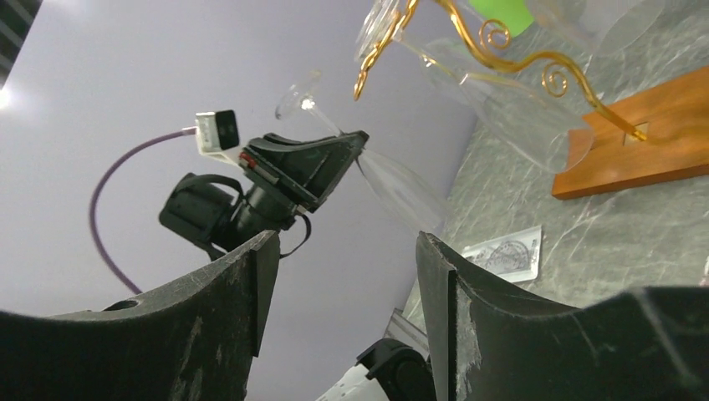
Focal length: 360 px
1. I want to know how far the spot at (149,22) is from the camera. In inches, please. Round it. Digits only.
27
2. How far is it from the spot at (508,222) over to the spot at (277,88) in inches? Round it. Digits only.
20
3. Please compare the spot at (520,265) and the spot at (235,276) and say which is nearer to the camera.
spot at (235,276)
4. Would you say the spot at (277,88) or the spot at (508,222) is farther from the camera?
spot at (277,88)
